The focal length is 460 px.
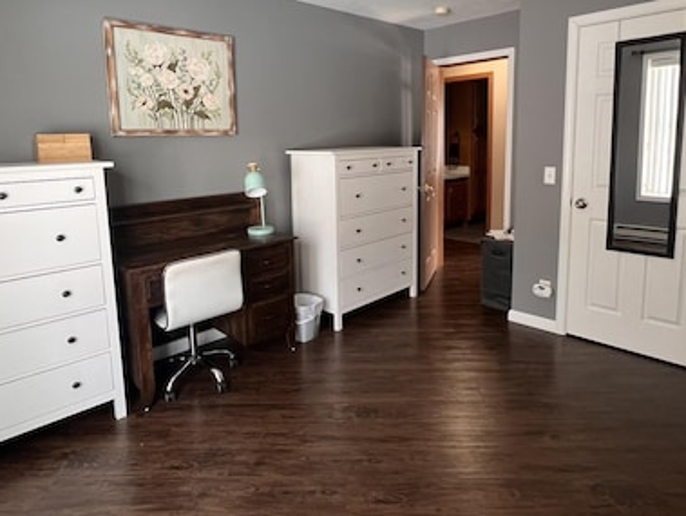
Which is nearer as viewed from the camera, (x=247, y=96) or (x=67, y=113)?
(x=67, y=113)

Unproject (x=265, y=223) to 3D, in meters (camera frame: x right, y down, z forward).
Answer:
(-0.60, -0.29, 3.49)

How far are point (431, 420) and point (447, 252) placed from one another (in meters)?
3.69

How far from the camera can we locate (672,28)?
2512mm

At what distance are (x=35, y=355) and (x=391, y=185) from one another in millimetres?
2620

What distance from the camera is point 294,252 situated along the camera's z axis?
3310 mm

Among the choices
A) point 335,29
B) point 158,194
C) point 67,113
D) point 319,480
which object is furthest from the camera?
point 335,29

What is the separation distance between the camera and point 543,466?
213cm

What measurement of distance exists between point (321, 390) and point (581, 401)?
1430 mm

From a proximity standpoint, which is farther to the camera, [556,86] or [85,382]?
[556,86]

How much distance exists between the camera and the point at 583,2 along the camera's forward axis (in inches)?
109

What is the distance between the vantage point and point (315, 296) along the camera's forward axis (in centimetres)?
356

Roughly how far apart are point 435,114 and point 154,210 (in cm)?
284

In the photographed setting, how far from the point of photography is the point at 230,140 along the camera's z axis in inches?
125

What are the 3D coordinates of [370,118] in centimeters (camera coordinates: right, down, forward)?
(25, -131, 413)

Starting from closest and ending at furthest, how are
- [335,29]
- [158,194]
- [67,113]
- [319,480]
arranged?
[319,480] → [67,113] → [158,194] → [335,29]

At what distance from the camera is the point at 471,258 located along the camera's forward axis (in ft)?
18.4

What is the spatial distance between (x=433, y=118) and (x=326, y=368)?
2665 mm

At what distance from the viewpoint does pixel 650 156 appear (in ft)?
9.06

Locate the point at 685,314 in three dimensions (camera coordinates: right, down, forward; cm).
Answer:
(205, 31, 284)

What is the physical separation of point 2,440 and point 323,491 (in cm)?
148

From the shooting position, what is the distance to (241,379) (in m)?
2.91

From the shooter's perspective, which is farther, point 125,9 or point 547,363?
point 547,363
